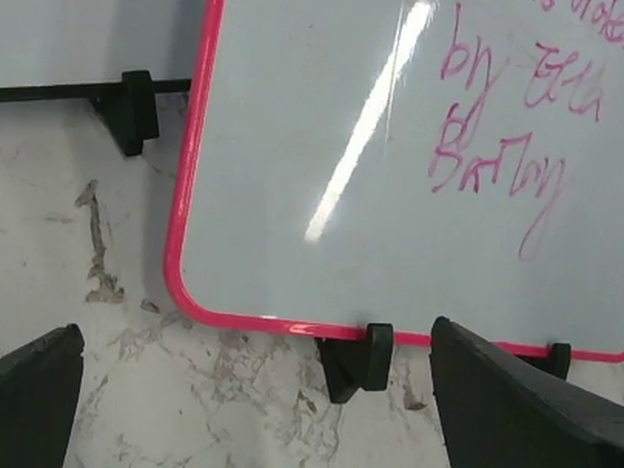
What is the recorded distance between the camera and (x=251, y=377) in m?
0.28

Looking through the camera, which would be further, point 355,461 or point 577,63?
point 577,63

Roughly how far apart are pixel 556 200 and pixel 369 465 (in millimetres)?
190

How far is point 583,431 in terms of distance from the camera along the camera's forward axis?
0.09 meters

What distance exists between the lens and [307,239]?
0.877ft

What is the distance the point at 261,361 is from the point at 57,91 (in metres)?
0.15

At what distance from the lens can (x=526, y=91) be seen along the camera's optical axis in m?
0.34

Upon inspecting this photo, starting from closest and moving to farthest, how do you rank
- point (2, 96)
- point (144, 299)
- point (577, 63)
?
point (2, 96) → point (144, 299) → point (577, 63)

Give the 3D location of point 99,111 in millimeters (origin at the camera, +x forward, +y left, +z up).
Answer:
(278, 100, 57)

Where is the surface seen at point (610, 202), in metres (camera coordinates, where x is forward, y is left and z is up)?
(0.396, -0.187, 0.019)

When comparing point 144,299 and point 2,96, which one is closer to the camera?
point 2,96

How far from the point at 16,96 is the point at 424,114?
7.32 inches

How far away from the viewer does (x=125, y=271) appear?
263mm

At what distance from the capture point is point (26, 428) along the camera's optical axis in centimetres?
10.8

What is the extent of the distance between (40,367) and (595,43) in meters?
0.37

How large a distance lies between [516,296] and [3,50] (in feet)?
0.94

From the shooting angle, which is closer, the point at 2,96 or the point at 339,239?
the point at 2,96

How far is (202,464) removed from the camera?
240 mm

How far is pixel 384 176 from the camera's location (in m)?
0.29

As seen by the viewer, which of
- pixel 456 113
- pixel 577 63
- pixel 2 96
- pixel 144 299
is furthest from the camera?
pixel 577 63

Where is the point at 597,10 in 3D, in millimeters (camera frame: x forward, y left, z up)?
(374, -166, 131)

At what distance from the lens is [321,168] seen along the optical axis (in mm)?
270

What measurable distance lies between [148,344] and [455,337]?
15.4cm
